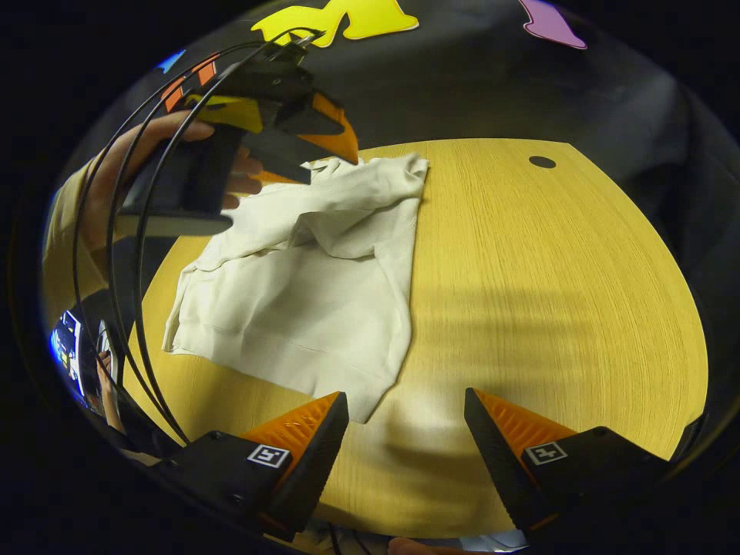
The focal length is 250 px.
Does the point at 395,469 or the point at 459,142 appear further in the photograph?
the point at 459,142

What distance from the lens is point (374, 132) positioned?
1.639 feet

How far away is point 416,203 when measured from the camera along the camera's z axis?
12.87 inches

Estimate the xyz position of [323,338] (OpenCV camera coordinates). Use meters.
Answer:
(-0.049, 0.070, 0.243)

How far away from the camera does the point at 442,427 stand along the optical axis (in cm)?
16.3

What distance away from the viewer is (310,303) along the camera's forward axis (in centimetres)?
27.5

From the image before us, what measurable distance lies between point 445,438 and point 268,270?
11.88 inches

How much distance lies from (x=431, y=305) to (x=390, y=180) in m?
0.224

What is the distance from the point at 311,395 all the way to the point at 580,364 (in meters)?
0.259

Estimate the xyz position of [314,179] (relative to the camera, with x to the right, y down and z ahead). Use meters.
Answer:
(-0.129, -0.241, 0.496)

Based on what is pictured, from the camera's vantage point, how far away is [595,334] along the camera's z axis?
157 mm

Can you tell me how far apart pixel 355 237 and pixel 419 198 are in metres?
0.116

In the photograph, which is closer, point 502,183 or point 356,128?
point 502,183

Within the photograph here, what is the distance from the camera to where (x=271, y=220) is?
42.7 cm

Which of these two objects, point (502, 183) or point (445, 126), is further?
point (445, 126)

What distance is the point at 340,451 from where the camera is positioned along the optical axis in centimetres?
17.3

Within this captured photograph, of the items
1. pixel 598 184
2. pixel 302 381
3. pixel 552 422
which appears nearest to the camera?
pixel 552 422

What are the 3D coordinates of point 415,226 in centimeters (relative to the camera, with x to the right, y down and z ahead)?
(5.6, -7.5, 30.5)

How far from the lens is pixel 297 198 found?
1.484 feet

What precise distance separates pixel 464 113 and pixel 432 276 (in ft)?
1.523

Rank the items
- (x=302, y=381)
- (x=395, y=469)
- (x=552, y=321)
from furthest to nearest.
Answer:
(x=302, y=381) → (x=552, y=321) → (x=395, y=469)

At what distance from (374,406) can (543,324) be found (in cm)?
18.0

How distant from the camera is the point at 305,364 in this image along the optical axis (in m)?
0.231
